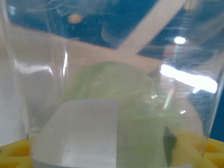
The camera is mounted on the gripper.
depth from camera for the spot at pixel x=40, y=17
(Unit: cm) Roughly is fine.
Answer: 36 centimeters
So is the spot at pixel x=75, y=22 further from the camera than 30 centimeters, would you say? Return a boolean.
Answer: True
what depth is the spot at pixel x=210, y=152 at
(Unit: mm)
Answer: 65 millimeters
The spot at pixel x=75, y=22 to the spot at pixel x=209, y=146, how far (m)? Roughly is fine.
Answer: 0.45 meters
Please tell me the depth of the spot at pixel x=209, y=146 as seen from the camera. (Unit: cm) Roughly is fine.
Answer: 7 centimeters
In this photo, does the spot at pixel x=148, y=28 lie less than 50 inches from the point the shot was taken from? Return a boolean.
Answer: True
